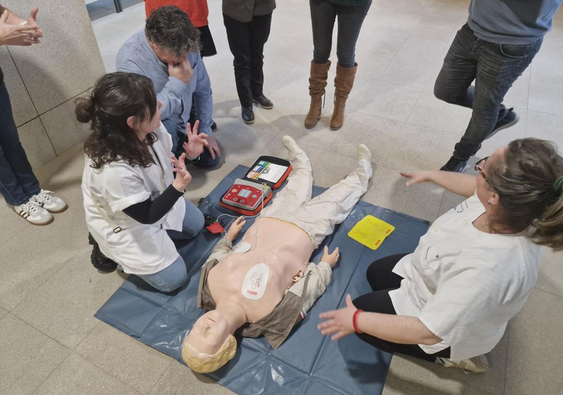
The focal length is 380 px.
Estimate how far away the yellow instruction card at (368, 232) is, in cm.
214.1
